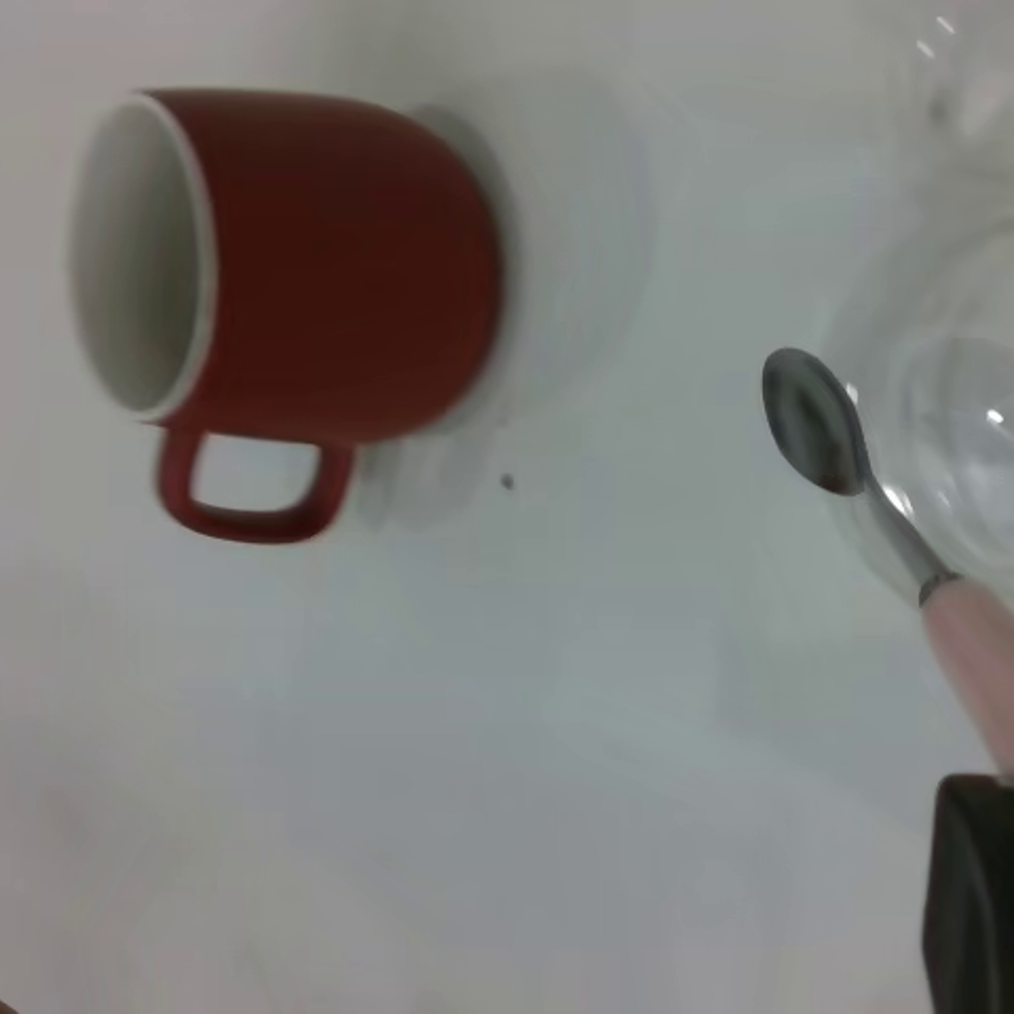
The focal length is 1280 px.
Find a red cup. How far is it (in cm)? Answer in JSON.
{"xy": [288, 254], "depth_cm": 29.5}
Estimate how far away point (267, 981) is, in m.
0.47
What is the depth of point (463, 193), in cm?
33.5
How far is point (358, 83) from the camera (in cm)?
38.3
